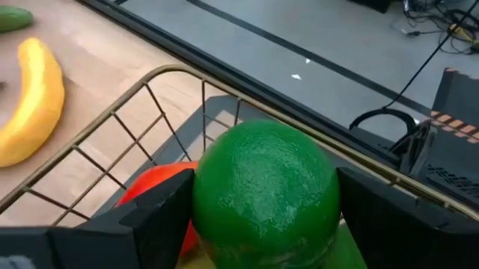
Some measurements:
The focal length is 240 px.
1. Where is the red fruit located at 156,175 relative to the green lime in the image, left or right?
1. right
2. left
2
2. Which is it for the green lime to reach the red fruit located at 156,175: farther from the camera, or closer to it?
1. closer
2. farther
2
